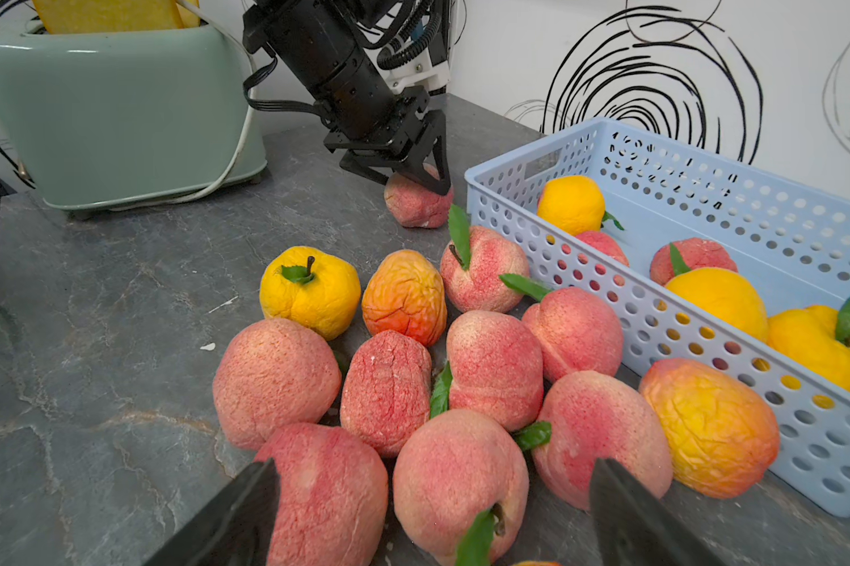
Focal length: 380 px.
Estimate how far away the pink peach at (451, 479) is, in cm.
17.5
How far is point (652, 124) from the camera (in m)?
0.565
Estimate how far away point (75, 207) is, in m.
0.402
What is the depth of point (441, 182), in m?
0.389
